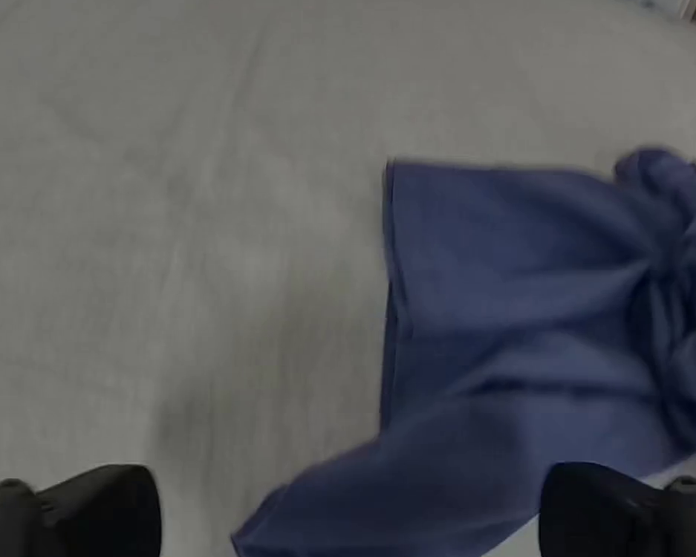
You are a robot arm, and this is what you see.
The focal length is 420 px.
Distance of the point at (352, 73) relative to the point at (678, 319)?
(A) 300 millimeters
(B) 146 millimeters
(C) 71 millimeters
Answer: (A) 300 millimeters
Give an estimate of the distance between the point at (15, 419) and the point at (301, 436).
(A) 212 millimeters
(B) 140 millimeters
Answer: (B) 140 millimeters
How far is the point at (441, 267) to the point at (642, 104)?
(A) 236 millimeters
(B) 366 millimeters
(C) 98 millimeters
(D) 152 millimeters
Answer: (B) 366 millimeters
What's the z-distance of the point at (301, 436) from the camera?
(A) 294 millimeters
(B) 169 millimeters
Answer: (B) 169 millimeters
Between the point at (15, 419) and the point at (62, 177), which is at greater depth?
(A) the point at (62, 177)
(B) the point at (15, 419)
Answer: (A) the point at (62, 177)
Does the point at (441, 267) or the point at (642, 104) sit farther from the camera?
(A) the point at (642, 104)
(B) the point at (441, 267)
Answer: (A) the point at (642, 104)
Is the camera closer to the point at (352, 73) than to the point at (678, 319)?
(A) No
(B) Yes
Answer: (A) No
